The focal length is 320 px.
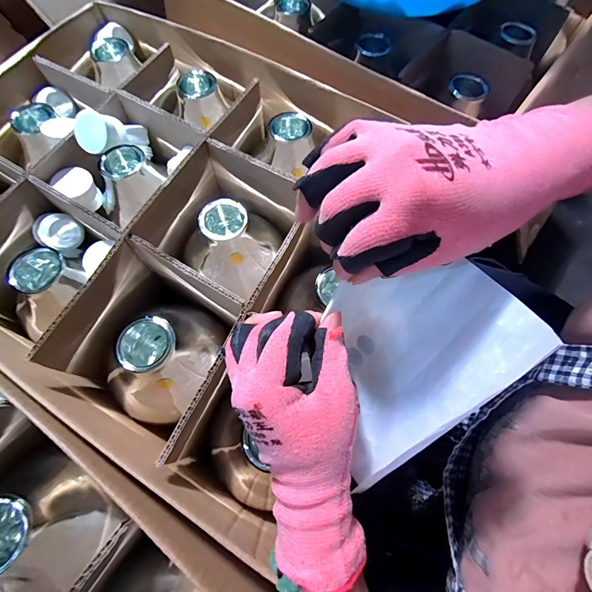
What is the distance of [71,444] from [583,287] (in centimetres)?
92.9

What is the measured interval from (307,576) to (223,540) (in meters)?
0.08

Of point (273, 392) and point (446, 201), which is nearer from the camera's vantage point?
point (446, 201)

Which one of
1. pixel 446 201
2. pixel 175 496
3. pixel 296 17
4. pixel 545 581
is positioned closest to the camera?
pixel 446 201

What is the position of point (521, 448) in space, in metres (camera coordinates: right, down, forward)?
(0.160, 0.108, 0.230)

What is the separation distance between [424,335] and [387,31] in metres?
0.50

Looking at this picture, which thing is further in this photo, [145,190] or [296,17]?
[296,17]

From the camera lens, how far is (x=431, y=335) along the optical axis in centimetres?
20.6

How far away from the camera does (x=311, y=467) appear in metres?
0.17

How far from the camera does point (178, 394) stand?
1.091 ft

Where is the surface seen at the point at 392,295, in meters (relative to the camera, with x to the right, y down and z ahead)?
(0.065, -0.001, 0.219)

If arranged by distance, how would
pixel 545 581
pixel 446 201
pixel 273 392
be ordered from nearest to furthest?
pixel 446 201
pixel 273 392
pixel 545 581

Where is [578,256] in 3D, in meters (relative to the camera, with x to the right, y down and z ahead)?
(0.616, -0.086, 0.707)

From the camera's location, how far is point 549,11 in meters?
0.49

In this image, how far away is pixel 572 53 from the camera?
44.3 centimetres

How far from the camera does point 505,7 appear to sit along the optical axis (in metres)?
0.50

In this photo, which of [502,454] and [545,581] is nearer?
[545,581]

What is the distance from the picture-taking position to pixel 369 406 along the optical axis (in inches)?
9.14

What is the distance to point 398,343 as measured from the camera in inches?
8.66

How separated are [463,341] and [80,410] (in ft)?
1.00

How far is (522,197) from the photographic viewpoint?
15.0 cm

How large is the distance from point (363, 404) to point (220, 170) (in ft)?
1.05

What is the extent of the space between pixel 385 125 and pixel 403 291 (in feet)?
0.33
